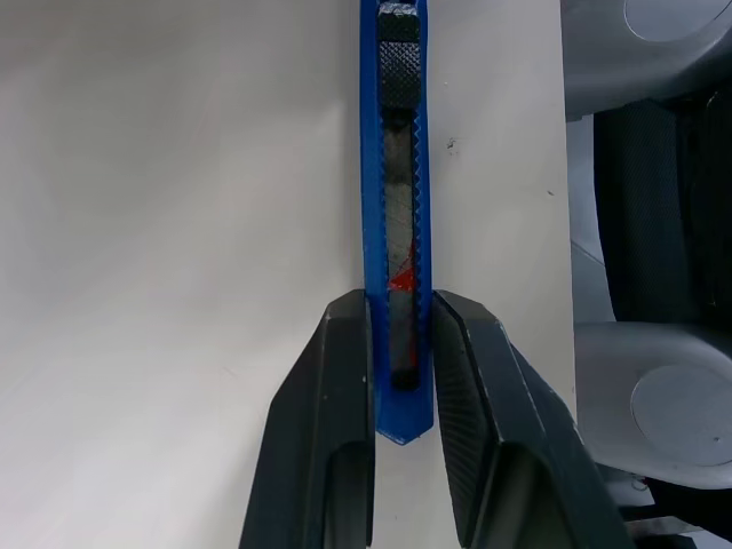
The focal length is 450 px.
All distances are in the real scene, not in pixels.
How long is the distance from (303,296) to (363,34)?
2.46 inches

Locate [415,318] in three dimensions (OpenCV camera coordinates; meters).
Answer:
(0.010, 0.009, 0.096)

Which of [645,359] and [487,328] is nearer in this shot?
[487,328]

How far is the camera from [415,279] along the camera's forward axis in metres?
0.096

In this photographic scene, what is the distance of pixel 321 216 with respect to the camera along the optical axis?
0.114 m

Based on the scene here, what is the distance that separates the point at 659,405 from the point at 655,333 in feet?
0.157

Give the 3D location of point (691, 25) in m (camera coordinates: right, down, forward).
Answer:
(0.190, -0.147, 0.260)

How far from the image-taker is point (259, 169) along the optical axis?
0.113 meters

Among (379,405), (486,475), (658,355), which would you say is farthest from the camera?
(658,355)

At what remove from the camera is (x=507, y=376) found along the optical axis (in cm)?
6.6

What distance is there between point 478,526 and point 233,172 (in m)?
0.093

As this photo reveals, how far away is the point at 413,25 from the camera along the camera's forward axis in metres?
0.096

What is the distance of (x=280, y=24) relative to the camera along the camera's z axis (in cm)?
11.4

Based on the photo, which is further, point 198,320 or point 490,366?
point 198,320

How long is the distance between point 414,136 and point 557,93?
5.6 centimetres

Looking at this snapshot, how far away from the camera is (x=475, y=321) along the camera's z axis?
7.7 centimetres

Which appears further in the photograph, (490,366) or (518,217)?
(518,217)

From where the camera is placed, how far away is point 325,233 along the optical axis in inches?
4.49

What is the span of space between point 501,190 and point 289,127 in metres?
0.058

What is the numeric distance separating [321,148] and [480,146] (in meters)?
0.043

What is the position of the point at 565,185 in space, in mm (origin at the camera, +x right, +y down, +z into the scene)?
(56, -25, 125)

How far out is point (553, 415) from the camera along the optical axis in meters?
0.062

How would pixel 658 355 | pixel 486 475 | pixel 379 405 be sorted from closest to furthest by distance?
1. pixel 486 475
2. pixel 379 405
3. pixel 658 355
